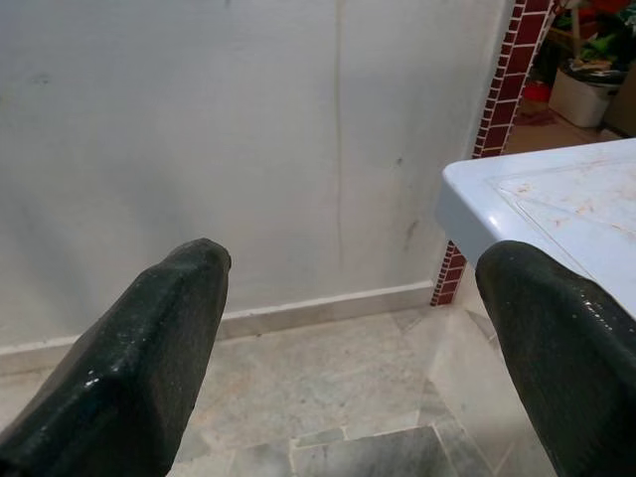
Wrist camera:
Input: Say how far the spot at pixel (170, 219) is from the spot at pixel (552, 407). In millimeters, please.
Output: Somewhere around 837 mm.
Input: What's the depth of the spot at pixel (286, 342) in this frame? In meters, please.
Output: The depth is 1.042 m.
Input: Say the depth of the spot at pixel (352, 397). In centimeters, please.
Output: 93.4 cm or so.
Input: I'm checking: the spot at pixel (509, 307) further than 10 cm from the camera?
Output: no
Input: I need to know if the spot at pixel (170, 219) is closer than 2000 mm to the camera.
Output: yes
